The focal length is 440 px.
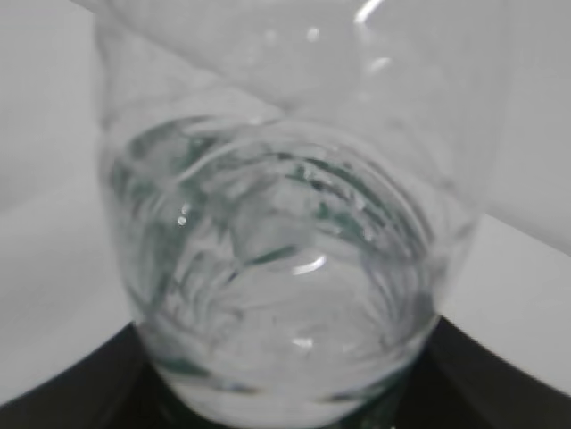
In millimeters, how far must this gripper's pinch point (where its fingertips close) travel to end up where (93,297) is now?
221

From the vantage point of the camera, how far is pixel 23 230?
1.084 ft

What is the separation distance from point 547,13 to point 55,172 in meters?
0.419

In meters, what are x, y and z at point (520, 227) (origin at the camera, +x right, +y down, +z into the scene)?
(0.229, 0.028, 0.434)

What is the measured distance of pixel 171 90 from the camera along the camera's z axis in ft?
1.294

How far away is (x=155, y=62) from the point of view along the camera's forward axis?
40.3 centimetres

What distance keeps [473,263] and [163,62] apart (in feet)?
1.078

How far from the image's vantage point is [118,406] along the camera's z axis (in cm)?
6.3

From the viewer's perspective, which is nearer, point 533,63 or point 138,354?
point 138,354

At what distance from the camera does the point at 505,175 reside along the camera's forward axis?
0.417 m

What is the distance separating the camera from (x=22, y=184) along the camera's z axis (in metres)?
0.366

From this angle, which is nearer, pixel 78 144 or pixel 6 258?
pixel 6 258

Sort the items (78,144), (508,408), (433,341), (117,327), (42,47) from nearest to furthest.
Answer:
(508,408)
(433,341)
(117,327)
(78,144)
(42,47)

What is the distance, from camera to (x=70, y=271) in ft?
1.014

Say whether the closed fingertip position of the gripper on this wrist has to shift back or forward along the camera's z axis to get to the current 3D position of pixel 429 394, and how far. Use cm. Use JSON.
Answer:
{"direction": "back", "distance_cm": 4.0}

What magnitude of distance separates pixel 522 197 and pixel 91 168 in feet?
1.314

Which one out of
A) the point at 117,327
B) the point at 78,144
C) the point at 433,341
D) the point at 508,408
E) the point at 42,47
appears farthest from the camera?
the point at 42,47

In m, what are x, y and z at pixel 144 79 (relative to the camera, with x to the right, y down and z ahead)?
(-0.131, -0.109, 0.404)

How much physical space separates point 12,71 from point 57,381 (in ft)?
1.812

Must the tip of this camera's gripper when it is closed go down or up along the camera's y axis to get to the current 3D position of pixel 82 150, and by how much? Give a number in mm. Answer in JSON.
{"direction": "up", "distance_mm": 70}

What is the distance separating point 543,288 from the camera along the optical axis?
370mm

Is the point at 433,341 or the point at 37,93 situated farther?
the point at 37,93

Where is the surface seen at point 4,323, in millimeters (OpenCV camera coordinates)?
(-174, 77, 271)

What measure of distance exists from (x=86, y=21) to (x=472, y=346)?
0.723 meters

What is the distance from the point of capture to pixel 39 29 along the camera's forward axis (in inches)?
24.09

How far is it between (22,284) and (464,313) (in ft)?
1.038

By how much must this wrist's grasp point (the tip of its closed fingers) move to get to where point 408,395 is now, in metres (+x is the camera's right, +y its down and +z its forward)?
(0.027, 0.017, -0.027)
